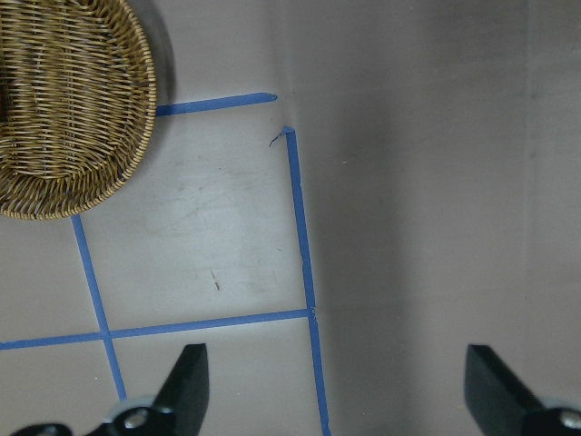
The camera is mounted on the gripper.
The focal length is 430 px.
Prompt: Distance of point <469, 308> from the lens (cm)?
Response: 47.7 centimeters or so.

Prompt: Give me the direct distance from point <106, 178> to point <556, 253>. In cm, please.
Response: Best guess: 47.7 centimeters.

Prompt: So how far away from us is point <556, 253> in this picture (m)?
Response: The camera is 0.460 meters from point <556, 253>.

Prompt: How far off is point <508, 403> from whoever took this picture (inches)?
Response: It's 4.1 inches away.

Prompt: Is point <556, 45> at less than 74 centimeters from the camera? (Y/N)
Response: Y

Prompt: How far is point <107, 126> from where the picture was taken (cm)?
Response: Looks like 41.2 centimeters.

